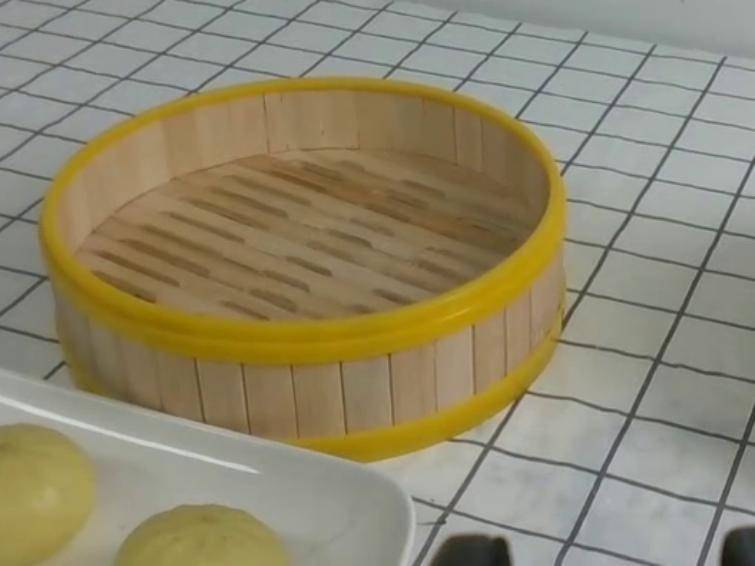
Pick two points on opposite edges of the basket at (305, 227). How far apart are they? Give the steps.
Actual size ≈ 20.4 cm
Opposite edges: (47, 269), (562, 269)
Size in the image = 562 − 47 = 515 px
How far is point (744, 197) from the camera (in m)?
0.70
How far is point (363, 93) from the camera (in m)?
0.66
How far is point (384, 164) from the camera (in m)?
0.66
